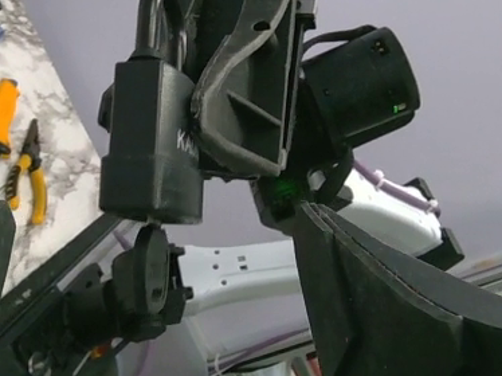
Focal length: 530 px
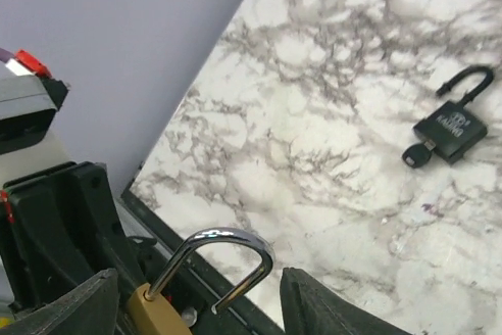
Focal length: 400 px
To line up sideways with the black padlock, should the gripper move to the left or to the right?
right
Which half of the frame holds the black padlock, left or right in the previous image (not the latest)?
left
